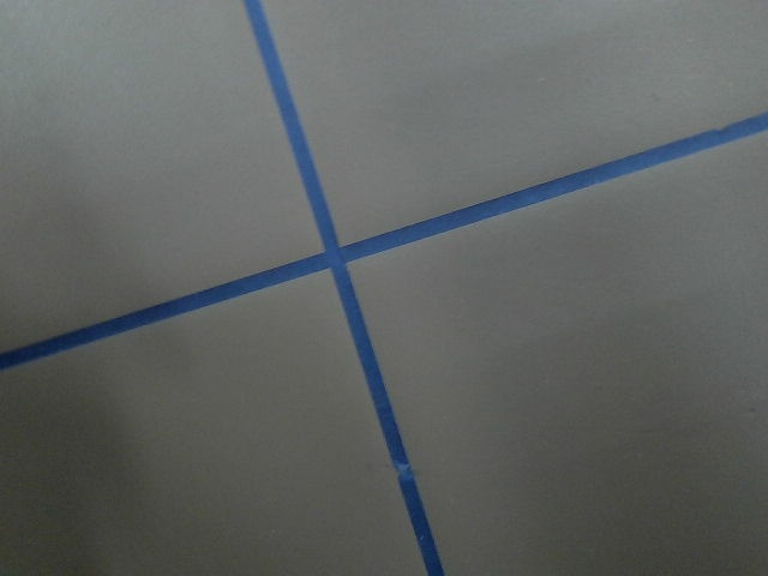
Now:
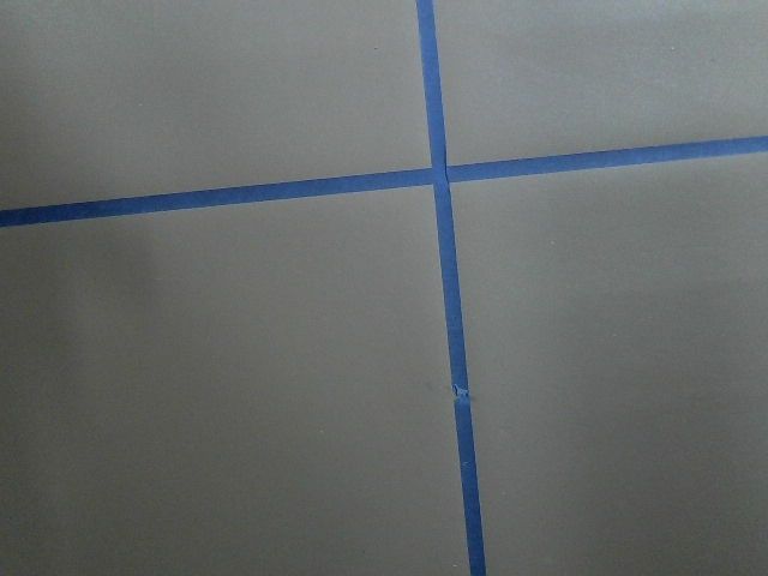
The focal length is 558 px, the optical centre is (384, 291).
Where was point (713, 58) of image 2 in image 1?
[587, 79]
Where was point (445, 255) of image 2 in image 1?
[357, 334]
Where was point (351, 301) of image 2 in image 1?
[274, 399]
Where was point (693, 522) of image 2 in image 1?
[671, 557]
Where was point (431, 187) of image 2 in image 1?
[329, 271]
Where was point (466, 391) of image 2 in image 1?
[407, 466]
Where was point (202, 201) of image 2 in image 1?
[113, 330]
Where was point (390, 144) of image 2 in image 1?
[280, 238]
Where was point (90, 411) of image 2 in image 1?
[53, 549]
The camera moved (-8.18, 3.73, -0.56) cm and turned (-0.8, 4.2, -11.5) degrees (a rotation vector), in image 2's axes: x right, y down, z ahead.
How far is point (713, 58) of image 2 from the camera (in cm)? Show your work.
Match in image 1: (587, 79)
Lens distortion: small
Corrected for the turn = (587, 79) rotated by (0.8, -4.2, 11.5) degrees = (581, 116)
Disparity in x = 581 - 713 = -132 px
Pixels from centre = 581 - 384 = 197 px
Depth = (focal length * move right - pixels from centre * move ahead) / disparity = (558 * (-8.18) - 197 * (-0.56)) / (-132) = (-4564.44 - (-110.32)) / (-132) = -4454.12 / (-132) = 33.7 cm
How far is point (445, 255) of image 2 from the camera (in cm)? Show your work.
Match in image 1: (357, 334)
Lens distortion: small
Corrected for the turn = (357, 334) rotated by (0.8, -4.2, 11.5) degrees = (309, 316)
Disparity in x = 309 - 445 = -136 px
Pixels from centre = 309 - 384 = -75 px
Depth = (focal length * move right - pixels from centre * move ahead) / disparity = (558 * (-8.18) - (-75) * (-0.56)) / (-136) = (-4564.44 - 42) / (-136) = -4606.44 / (-136) = 33.9 cm
